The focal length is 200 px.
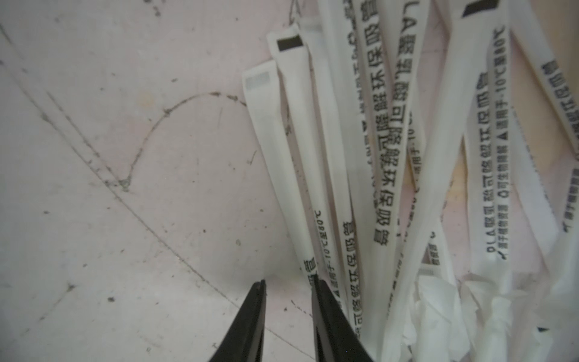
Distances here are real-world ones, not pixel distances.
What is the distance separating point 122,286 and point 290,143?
99 mm

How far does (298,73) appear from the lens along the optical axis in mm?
85

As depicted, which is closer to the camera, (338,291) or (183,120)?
(183,120)

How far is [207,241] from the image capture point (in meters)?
0.095

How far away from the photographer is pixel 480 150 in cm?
9.7

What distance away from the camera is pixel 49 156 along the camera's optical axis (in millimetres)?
79

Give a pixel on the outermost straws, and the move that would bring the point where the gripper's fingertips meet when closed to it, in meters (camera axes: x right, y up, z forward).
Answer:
[276,133], offset (-0.005, 0.069, -0.007)

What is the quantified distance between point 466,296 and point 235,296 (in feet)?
0.445

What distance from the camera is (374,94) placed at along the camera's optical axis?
8.8cm

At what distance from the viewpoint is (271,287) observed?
0.105 meters

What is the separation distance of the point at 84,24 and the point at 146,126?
0.123 ft

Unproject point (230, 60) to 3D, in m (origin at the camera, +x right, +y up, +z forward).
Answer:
(-0.023, 0.044, 0.081)

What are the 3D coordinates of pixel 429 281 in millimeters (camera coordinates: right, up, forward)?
(81, -54, 115)

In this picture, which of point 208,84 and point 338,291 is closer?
point 208,84

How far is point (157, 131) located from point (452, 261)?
163 mm

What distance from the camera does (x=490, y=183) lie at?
0.101 meters

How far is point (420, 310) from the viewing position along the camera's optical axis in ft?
0.384
